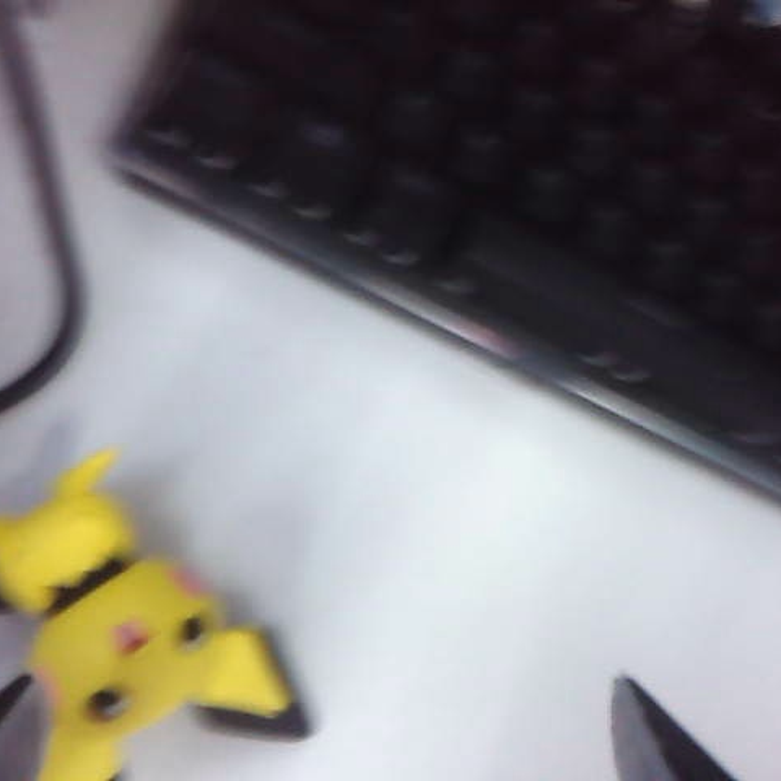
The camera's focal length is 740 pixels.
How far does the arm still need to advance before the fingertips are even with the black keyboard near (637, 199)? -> 0.128 metres.
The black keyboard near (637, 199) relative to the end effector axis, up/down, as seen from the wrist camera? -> Up by 0.030 metres.
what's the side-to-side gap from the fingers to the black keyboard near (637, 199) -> Right by 0.070 metres.
